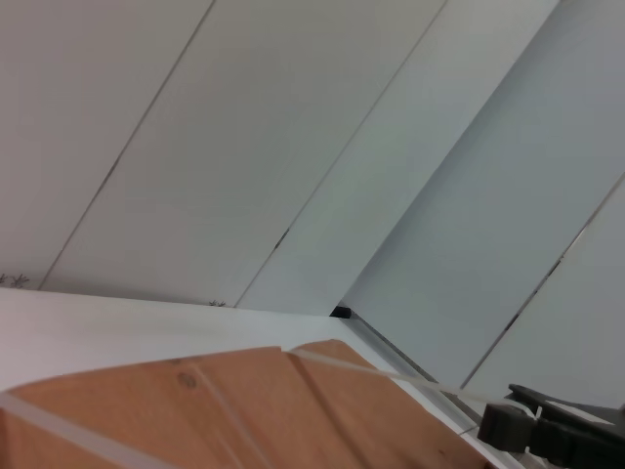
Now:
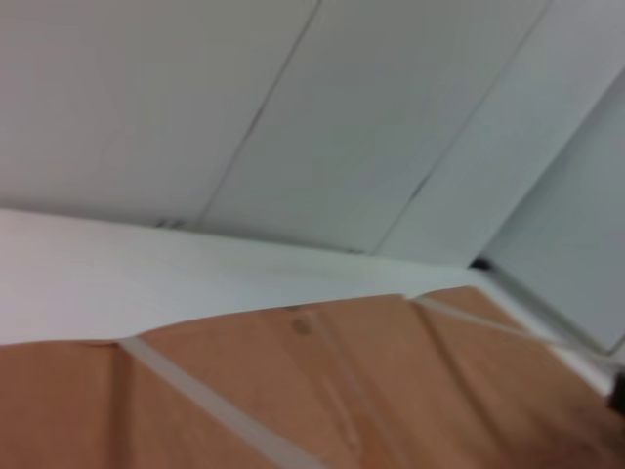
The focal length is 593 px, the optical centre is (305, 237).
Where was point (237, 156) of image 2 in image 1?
[89, 211]
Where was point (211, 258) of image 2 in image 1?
[56, 317]
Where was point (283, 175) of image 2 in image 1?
[140, 230]
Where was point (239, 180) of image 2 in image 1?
[91, 235]
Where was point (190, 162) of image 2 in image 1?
[36, 217]
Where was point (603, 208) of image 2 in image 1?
[447, 260]
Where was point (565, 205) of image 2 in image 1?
[415, 257]
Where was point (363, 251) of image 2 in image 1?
[226, 304]
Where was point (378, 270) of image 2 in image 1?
[239, 322]
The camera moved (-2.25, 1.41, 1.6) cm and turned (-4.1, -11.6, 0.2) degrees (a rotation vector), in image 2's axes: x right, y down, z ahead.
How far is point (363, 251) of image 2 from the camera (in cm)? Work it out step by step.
Match in image 1: (226, 304)
Lens distortion: small
Corrected for the turn = (226, 304) rotated by (4.1, 11.6, -0.2) degrees = (347, 261)
Shift in x = 347 - 363 = -16 px
Pixels from centre = 347 - 305 = 42 px
Depth = (focal length * move right - pixels from centre * move ahead) / shift = (593 * (-2.25) - 42 * 1.6) / (-16) = (-1334.25 - 67.2) / (-16) = -1401.45 / (-16) = 87.6 cm
